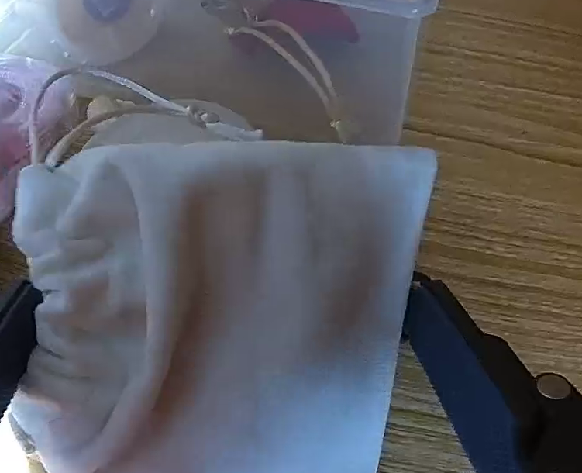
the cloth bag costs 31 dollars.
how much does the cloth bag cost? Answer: the cloth bag costs 31 dollars.
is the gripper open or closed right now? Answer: it's open, with its fingers spread wide on either side of the white bag.
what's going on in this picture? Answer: a white cloth drawstring bag is between dark gripper fingers, in front of a clear plastic container on a wooden surface.
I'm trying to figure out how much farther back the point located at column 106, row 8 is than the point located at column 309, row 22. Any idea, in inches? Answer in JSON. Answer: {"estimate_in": 1.0}
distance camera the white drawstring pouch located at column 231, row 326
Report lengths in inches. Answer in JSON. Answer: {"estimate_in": 4.0}
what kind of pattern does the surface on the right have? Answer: brown wood grain
